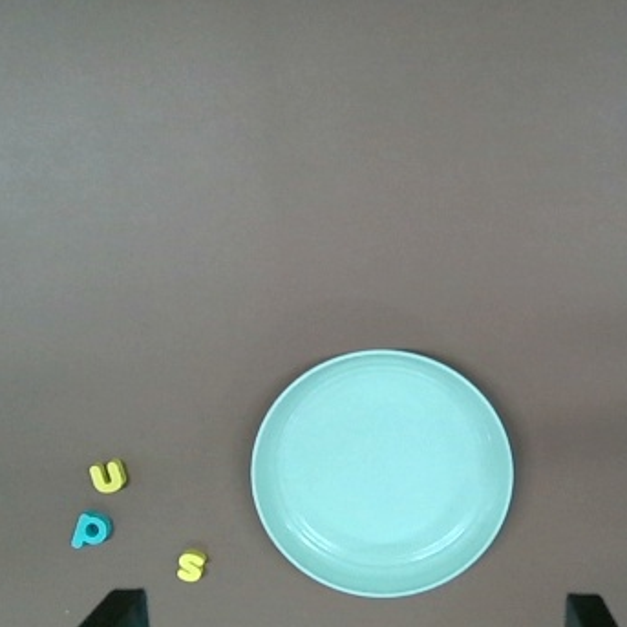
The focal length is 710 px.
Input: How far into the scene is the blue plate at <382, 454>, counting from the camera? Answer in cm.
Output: Somewhere near 55.2cm.
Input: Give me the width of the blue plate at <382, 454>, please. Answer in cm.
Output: 19.7cm or so.
